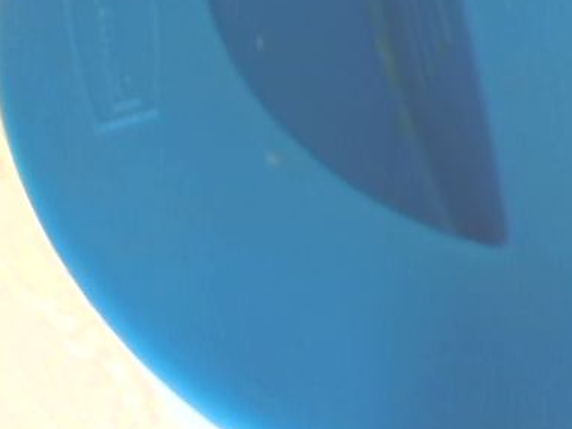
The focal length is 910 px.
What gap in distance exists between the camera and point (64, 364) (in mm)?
411

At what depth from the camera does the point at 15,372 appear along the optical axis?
0.406 metres

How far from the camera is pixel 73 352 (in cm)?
40.9

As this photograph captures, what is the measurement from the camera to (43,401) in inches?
16.50

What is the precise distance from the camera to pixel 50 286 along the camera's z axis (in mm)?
386

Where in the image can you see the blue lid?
[408,156]
